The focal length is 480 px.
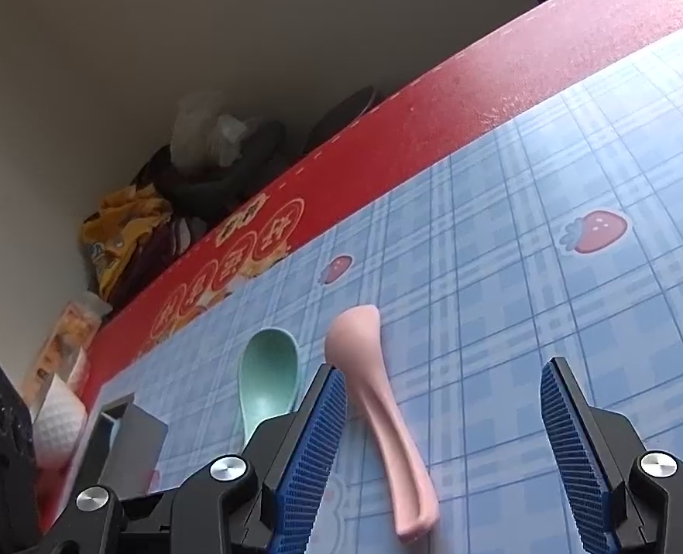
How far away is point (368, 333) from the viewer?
0.742 ft

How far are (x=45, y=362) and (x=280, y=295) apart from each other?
742 millimetres

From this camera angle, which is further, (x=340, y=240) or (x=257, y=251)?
(x=257, y=251)

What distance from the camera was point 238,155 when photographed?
1131 mm

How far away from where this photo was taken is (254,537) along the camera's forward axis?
0.230ft

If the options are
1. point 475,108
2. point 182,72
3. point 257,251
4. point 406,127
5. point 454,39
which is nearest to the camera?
point 475,108

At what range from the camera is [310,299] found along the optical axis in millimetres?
324

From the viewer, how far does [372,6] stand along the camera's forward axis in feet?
3.411

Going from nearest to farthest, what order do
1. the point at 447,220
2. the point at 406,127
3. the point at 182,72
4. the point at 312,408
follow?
1. the point at 312,408
2. the point at 447,220
3. the point at 406,127
4. the point at 182,72

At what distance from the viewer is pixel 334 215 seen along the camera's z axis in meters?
0.387

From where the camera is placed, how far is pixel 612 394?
0.435ft

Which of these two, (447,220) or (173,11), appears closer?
(447,220)

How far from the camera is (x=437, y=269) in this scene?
0.799 ft

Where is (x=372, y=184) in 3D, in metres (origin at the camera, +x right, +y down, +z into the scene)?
(0.024, -0.073, 0.372)

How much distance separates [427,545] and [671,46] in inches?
11.60

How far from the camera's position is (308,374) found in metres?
0.269

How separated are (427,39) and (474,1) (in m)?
0.154

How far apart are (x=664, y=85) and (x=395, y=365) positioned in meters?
0.206

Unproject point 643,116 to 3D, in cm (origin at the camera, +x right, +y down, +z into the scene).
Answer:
(15.0, -8.2, 19.7)

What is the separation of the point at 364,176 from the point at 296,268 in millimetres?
96

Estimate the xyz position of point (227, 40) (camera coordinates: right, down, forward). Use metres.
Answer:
(-0.332, -0.622, 1.155)

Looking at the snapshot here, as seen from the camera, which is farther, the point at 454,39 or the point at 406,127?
the point at 454,39

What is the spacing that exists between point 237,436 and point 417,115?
0.986ft
